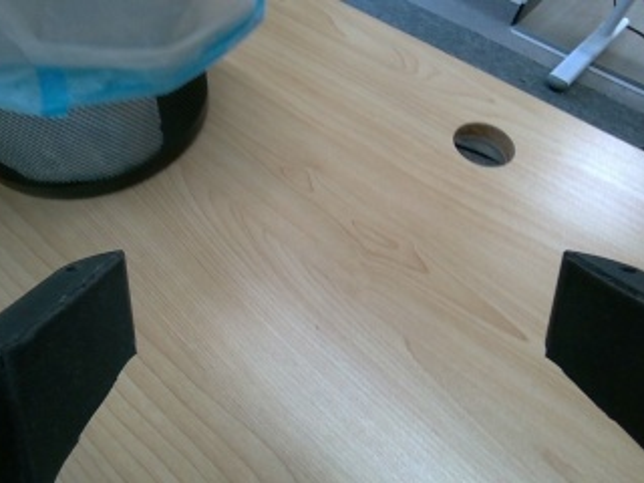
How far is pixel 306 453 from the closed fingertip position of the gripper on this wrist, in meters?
0.155

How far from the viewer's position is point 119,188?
0.305 metres

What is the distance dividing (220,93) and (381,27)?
0.604 feet

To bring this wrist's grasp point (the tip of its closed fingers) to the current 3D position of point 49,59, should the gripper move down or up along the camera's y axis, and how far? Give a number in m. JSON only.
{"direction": "up", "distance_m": 0.091}

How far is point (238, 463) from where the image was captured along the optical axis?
0.730 ft

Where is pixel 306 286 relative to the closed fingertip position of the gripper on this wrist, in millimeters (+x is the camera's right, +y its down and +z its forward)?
(-13, 20, 167)

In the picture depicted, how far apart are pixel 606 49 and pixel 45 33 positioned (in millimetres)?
1763

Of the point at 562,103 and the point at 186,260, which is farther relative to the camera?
the point at 562,103

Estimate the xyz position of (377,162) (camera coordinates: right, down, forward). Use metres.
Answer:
(0.042, -0.062, 0.342)

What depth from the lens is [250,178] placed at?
1.060ft

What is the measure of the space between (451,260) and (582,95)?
134.3 centimetres

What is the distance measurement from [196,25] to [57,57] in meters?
0.064

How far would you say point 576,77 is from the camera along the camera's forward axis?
1.352 metres

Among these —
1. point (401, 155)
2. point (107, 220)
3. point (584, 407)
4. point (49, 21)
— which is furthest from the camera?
point (401, 155)

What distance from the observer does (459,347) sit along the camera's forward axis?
267mm

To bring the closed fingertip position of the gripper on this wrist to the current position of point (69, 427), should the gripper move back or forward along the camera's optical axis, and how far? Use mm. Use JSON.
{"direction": "back", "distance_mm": 45}

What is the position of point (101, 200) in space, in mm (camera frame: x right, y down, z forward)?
(-157, -29, 302)

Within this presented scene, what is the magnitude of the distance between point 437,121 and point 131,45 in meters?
0.256

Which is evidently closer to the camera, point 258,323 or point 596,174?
point 258,323

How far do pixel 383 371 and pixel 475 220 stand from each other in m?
0.134

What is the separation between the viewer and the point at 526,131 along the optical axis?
37.3 centimetres

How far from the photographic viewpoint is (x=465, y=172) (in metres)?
0.343

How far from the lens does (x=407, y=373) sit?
25.5 cm

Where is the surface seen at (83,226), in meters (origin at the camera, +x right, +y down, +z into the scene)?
(-0.163, -0.010, 0.289)

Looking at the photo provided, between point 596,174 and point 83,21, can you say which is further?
point 596,174

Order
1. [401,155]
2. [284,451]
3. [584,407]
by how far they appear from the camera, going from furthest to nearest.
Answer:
[401,155]
[584,407]
[284,451]

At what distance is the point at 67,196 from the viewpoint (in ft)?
0.969
